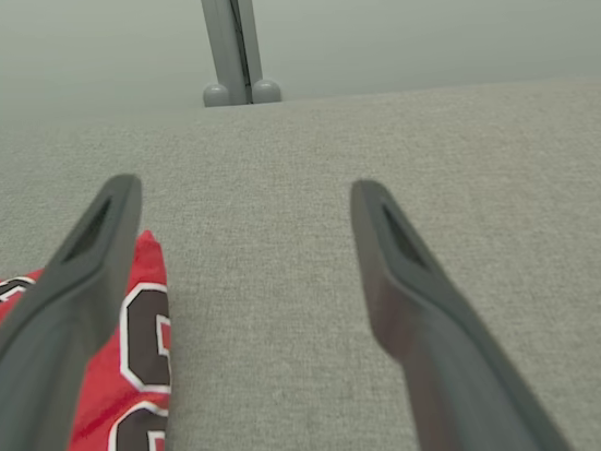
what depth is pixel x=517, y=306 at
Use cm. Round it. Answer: 26 centimeters
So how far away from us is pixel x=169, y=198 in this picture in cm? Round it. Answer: 33 centimeters
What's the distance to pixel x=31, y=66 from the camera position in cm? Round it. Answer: 70 centimeters
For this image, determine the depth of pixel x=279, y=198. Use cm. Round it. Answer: 32 centimeters
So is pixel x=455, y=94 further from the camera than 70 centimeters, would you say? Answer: no
